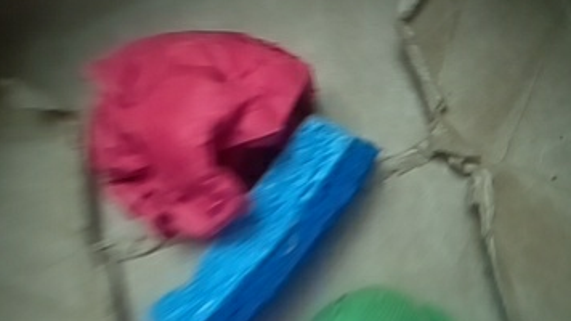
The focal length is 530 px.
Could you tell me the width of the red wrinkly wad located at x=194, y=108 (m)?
About 0.048 m.
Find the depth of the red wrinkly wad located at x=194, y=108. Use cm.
About 11.5 cm.
